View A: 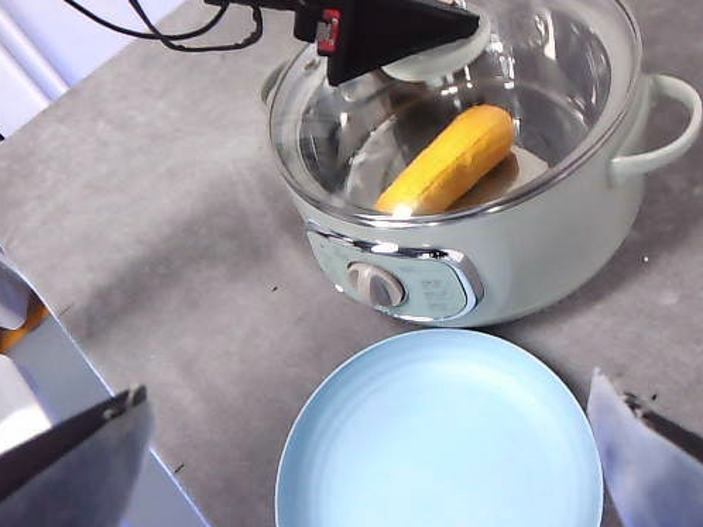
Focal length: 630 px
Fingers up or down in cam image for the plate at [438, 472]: Down.
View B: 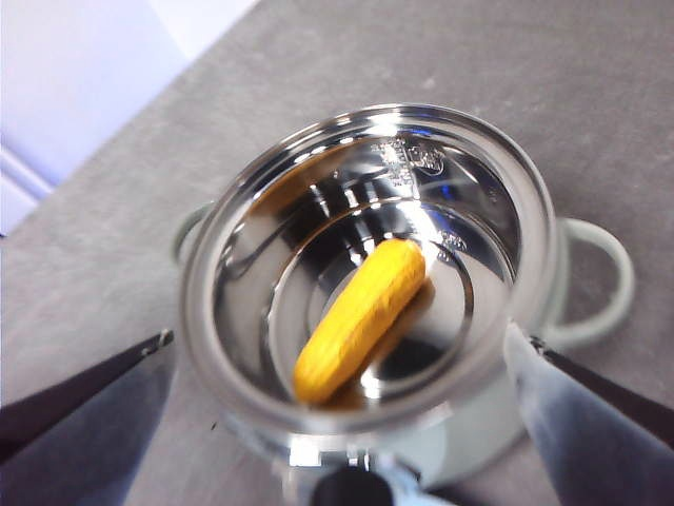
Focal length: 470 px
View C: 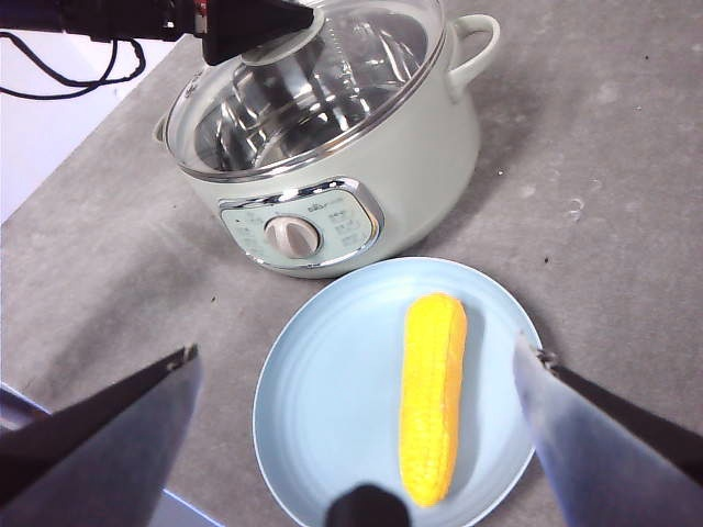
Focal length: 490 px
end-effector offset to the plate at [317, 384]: Left: 1 inch, then down: 6 inches, then forward: 8 inches.
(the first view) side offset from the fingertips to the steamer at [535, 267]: Right: 4 inches.
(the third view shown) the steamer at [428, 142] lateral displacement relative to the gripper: Right: 2 inches.
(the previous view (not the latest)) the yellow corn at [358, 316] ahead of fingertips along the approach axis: 7 inches.
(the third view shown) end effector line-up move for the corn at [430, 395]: Right: 2 inches, then down: 4 inches.
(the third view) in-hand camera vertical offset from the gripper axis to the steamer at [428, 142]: Up: 1 inch.
